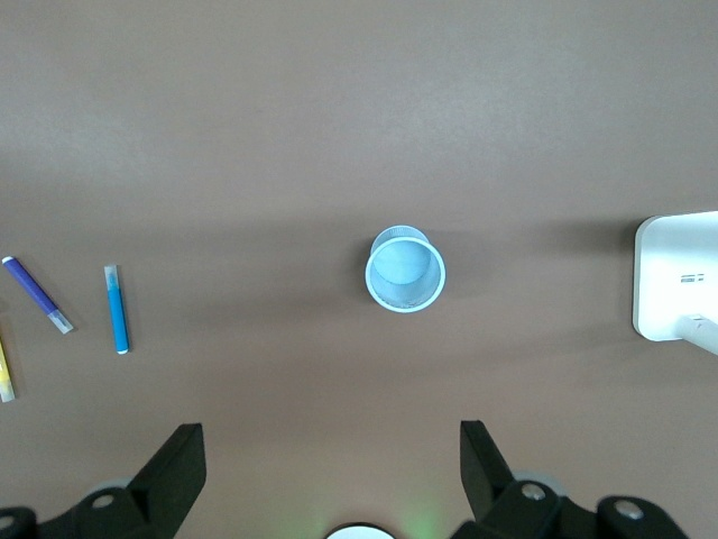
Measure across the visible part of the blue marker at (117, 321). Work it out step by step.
True span: about 13.2 cm
Endpoints: (109, 265), (123, 353)
Span in the image = sqrt((123 - 109)^2 + (353 - 265)^2) = 89 px
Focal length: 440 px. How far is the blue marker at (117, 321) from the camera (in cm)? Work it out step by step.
Depth = focal length * true span / span in the image = 440 * 13.2 / 89 = 65.3 cm
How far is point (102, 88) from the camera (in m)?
0.550
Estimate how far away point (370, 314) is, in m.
0.606
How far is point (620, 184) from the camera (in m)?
0.543
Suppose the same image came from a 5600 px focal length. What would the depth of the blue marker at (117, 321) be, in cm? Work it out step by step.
Depth = focal length * true span / span in the image = 5600 * 13.2 / 89 = 830.6 cm
